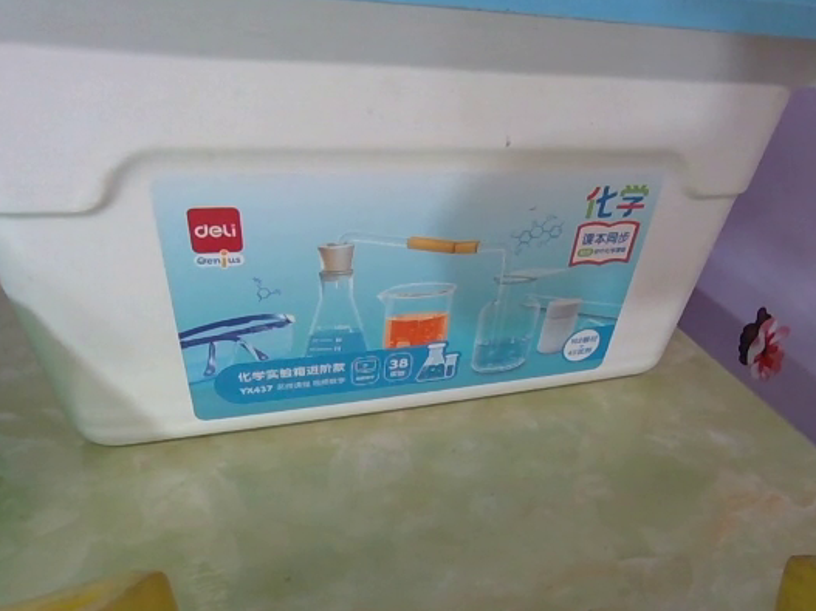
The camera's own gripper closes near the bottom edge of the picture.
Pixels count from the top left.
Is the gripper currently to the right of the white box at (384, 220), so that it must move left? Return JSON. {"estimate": true}
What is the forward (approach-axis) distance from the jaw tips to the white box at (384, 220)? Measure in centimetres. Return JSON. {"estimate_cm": 13.8}
